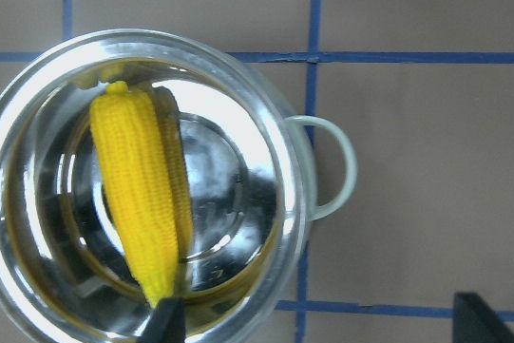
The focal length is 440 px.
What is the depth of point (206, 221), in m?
0.396
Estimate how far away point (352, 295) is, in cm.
42.5
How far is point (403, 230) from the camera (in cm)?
41.7
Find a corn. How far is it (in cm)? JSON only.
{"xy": [146, 203], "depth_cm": 34.3}
